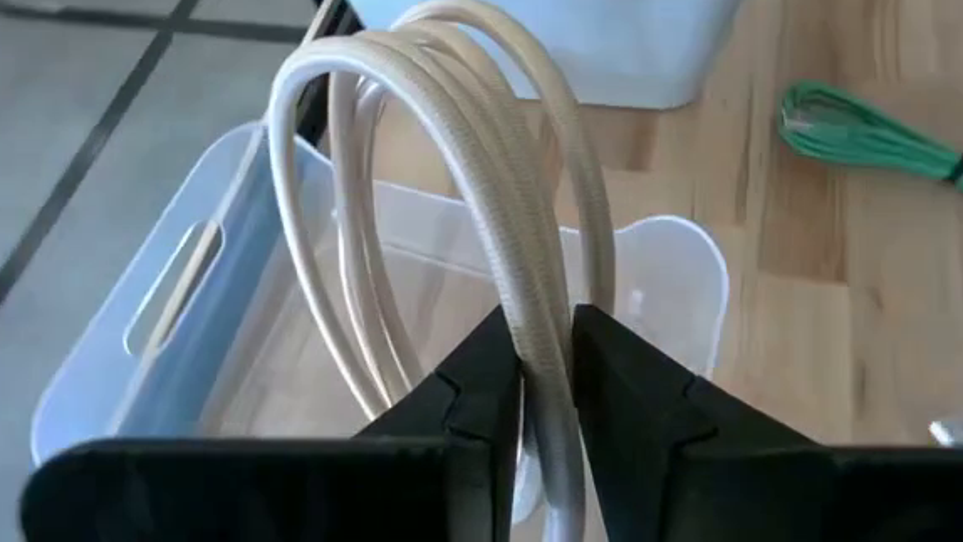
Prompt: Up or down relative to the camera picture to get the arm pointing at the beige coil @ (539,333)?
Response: up

